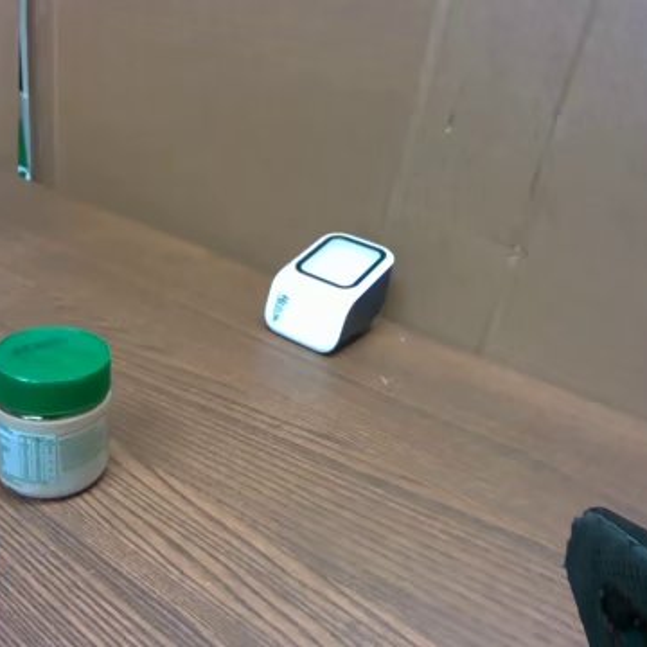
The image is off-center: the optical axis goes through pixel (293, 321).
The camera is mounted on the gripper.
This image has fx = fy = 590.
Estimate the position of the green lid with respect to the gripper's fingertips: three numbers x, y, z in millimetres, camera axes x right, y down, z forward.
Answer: (-138, -13, 235)
